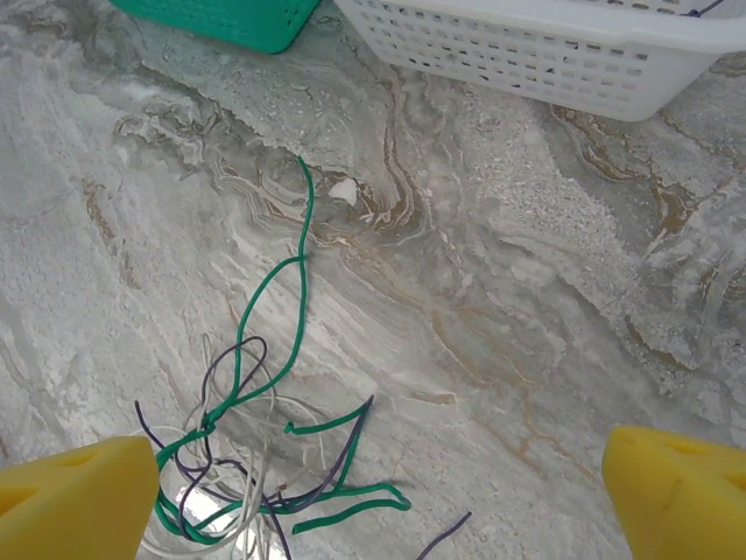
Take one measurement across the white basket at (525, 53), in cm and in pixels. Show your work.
Physical span ~ 20.0 cm
Opposite edges: (385, 60), (716, 60)
Span in the image = 716 - 385 = 331 px
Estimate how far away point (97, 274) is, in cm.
33.6
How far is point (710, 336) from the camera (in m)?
0.232
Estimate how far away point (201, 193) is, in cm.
33.8
